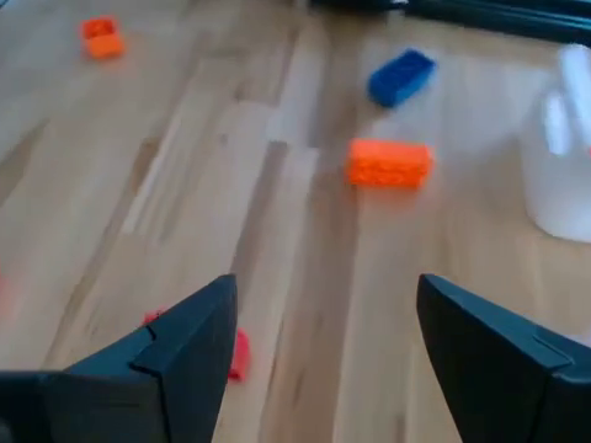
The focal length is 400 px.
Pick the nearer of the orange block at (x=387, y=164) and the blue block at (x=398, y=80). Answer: orange block
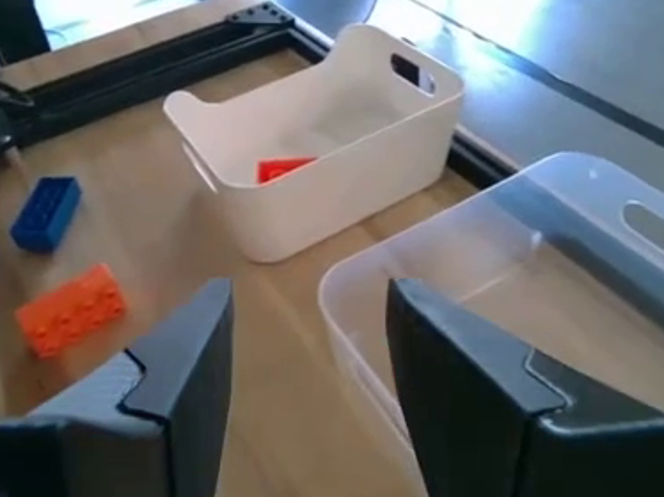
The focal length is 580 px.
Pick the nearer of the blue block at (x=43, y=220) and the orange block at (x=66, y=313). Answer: orange block
